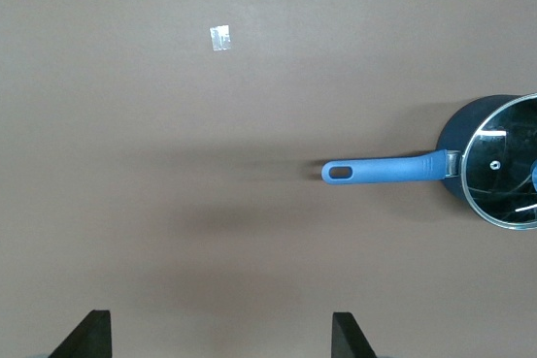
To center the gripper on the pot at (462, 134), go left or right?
Right.

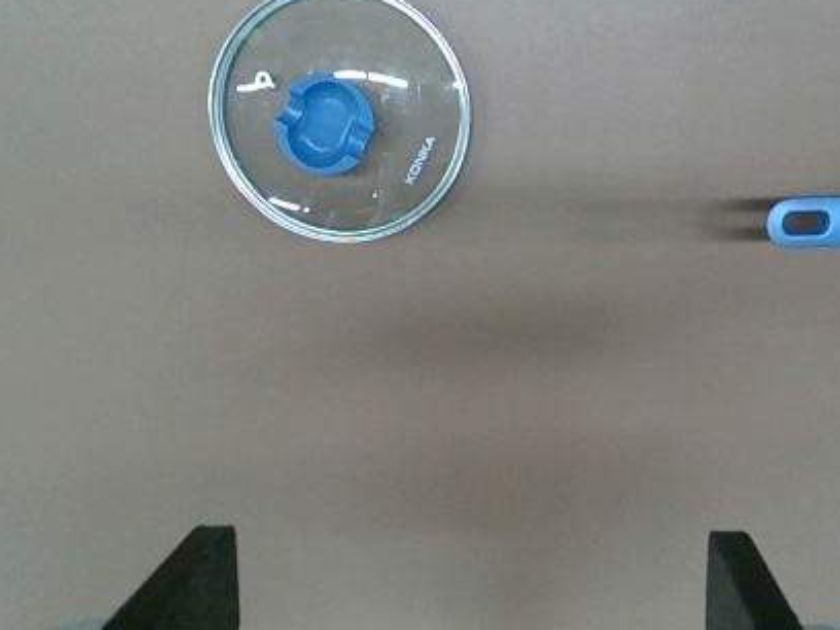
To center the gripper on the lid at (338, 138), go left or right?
Left.

